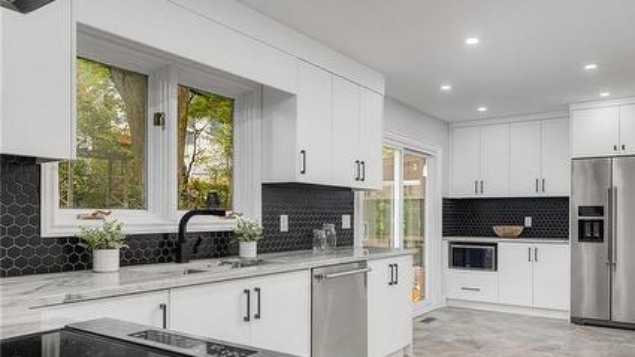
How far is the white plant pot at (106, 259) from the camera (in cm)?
231.1
